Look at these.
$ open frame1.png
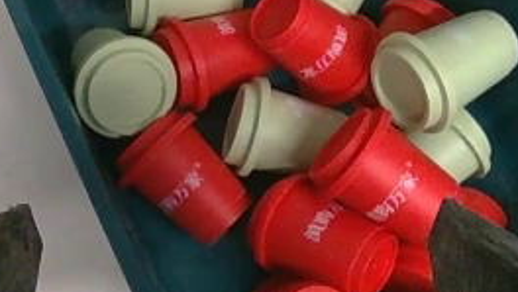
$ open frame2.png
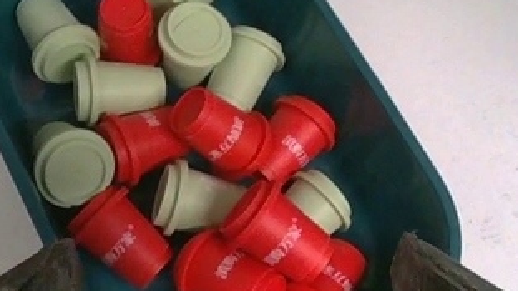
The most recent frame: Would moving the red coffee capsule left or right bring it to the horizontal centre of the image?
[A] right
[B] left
A
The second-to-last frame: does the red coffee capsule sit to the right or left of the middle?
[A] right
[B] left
B
